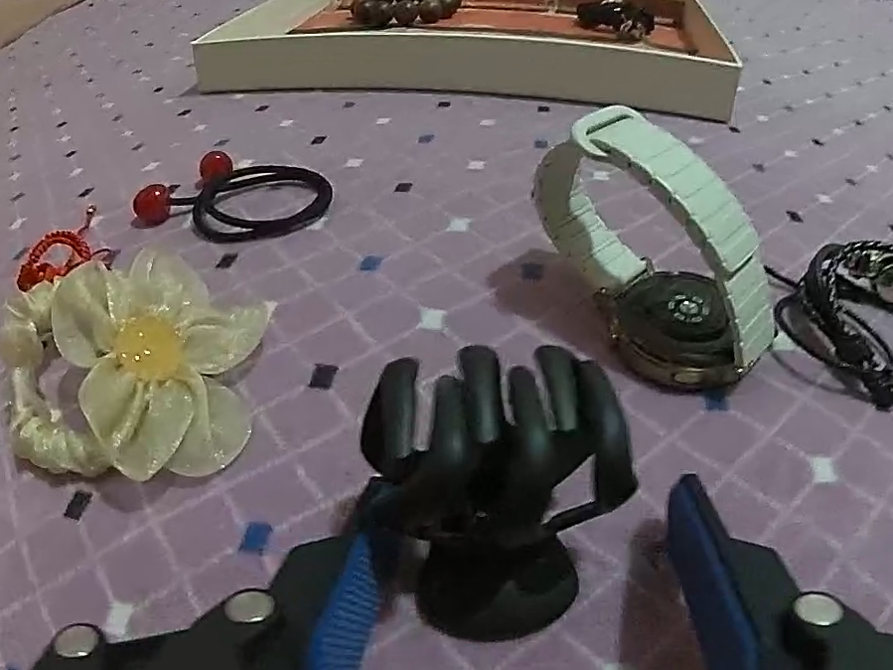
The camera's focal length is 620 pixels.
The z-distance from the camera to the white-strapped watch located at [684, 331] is 16.8 cm.
